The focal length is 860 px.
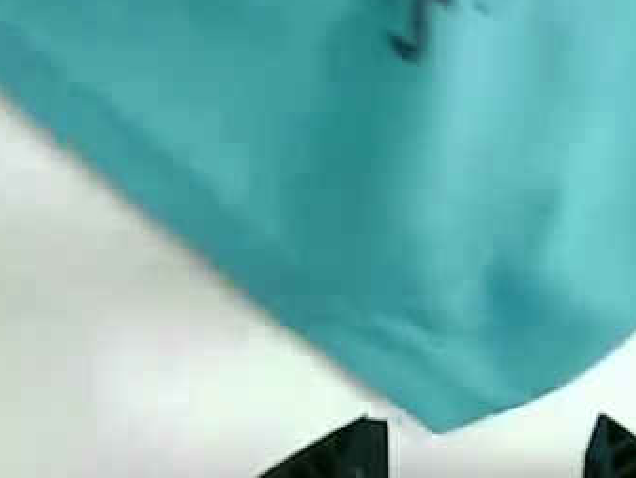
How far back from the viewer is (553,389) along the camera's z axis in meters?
0.188

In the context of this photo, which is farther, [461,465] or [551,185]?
[461,465]

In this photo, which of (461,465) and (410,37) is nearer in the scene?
(410,37)

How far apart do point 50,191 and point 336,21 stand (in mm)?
62

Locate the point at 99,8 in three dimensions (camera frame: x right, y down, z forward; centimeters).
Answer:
(-3.5, -3.8, 15.3)

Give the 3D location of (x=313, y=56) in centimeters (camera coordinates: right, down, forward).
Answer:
(-0.1, -3.2, 15.6)

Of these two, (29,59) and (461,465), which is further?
(461,465)

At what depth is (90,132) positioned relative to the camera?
163 millimetres

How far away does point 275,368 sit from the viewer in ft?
0.615

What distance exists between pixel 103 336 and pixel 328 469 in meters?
0.082

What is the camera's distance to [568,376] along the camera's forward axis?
0.186 metres

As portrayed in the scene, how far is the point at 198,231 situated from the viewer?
0.565ft

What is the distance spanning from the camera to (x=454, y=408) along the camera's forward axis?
0.622 ft

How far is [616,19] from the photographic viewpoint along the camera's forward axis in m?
0.152

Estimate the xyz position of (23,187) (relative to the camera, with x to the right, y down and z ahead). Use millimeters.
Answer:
(-53, -9, 168)

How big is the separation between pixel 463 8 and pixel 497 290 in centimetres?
5.7

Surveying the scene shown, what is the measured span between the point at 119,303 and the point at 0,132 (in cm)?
3.9

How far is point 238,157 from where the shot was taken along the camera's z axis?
16.5cm

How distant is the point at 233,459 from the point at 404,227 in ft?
0.241

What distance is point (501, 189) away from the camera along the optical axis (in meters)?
0.163

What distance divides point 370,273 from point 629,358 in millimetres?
65
